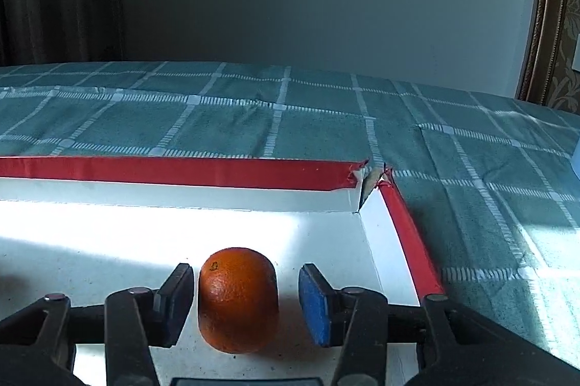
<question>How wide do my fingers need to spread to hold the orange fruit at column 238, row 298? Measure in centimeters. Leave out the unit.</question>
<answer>2.7</answer>
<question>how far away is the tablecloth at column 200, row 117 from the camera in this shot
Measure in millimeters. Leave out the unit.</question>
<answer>365</answer>
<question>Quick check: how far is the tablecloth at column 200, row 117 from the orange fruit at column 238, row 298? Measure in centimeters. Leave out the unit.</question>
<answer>26.6</answer>
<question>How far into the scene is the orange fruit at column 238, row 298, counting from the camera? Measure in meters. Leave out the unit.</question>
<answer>0.121</answer>
